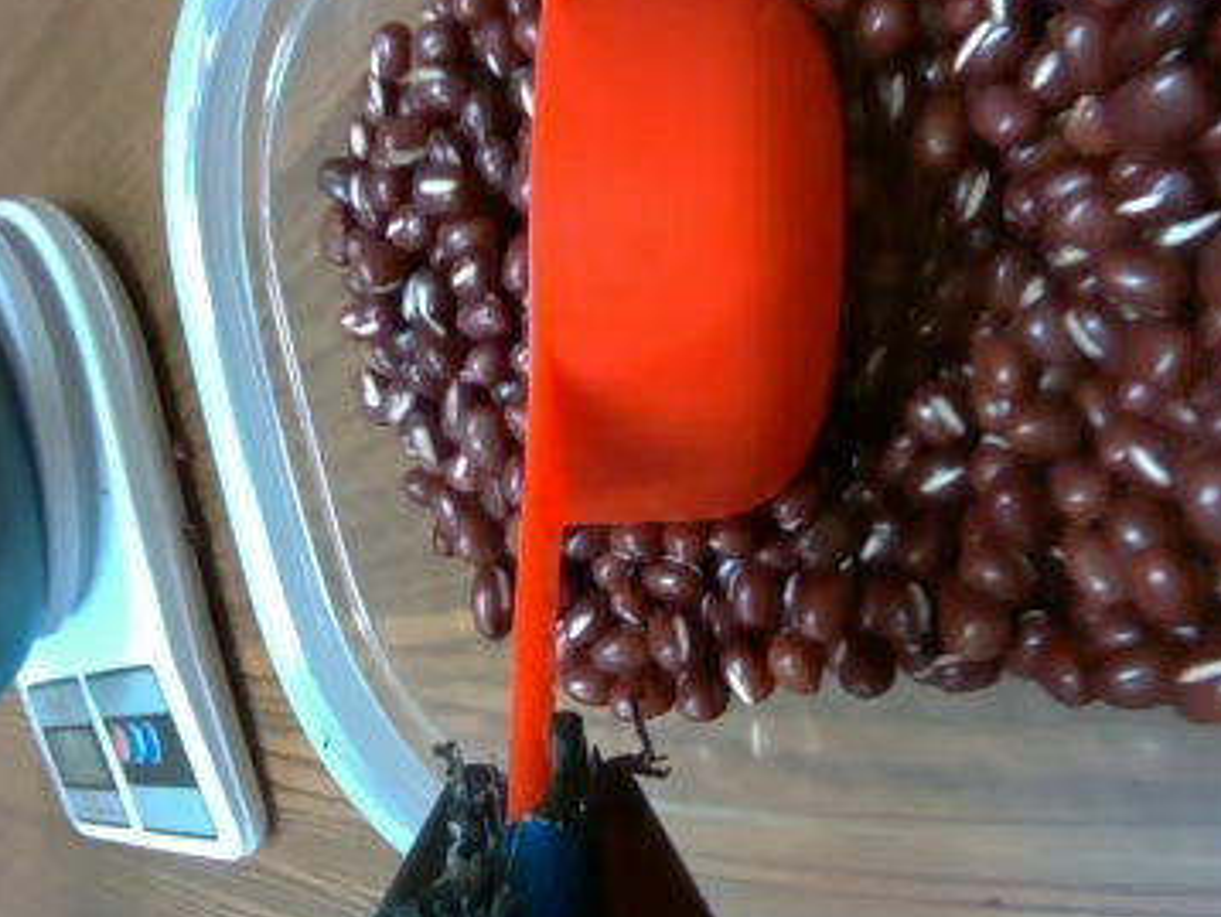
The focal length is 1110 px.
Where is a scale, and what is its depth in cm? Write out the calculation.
Pixel: (121, 680)
Endpoints: (1, 203), (167, 850)
Apparent size = √((167 - 1)² + (850 - 203)²) = 668 px
Physical size ≈ 21.1 cm
Distance = focal length × physical size / apparent size = 1110 × 21.1 / 668 = 35.1 cm
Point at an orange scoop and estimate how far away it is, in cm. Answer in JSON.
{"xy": [690, 138], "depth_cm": 9.9}
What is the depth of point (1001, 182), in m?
0.101
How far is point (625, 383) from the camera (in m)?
0.100
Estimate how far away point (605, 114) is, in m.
0.100
